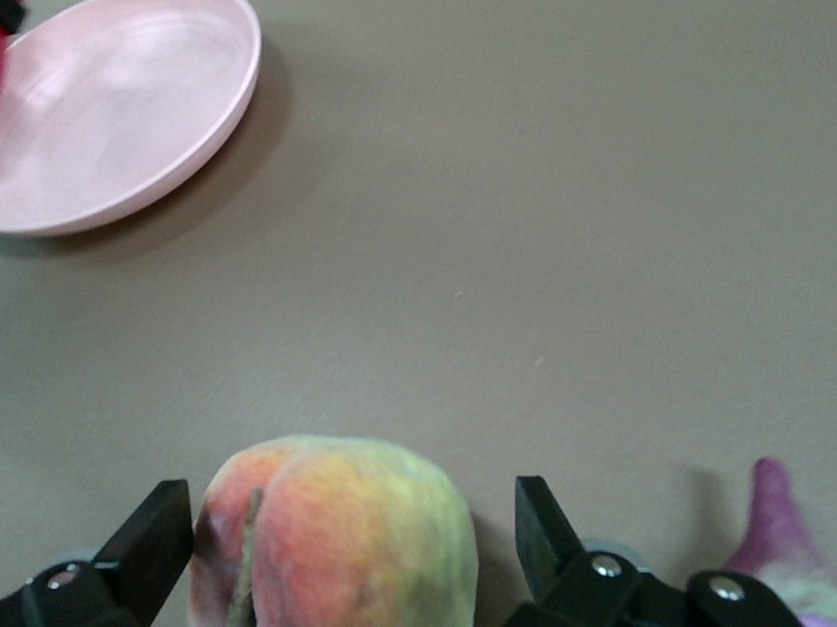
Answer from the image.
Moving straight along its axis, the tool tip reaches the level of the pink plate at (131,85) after 20 cm.
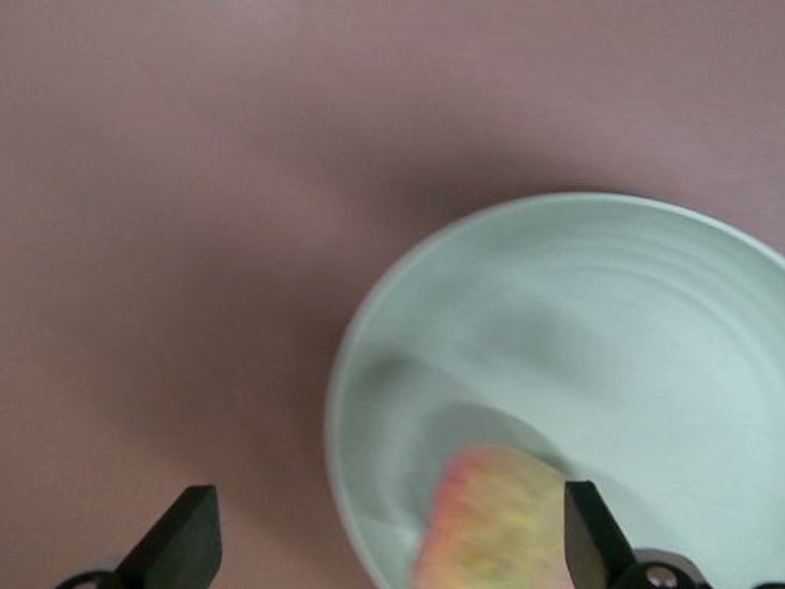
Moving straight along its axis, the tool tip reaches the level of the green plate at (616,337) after 9 cm.
